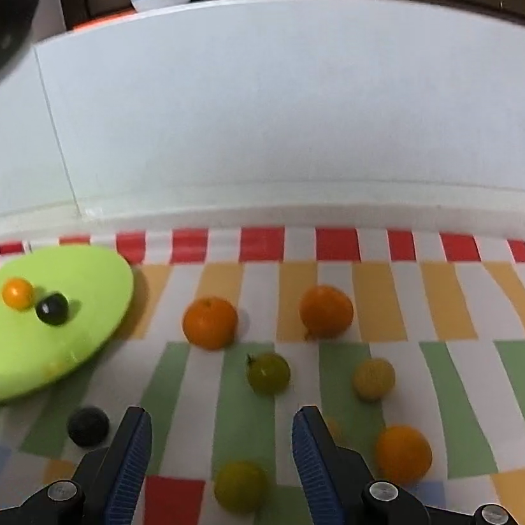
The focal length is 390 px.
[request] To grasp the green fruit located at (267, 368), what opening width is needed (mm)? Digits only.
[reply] 27
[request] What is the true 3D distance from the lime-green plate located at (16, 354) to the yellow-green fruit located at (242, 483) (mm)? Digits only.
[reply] 231
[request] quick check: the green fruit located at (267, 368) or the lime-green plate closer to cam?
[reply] green fruit
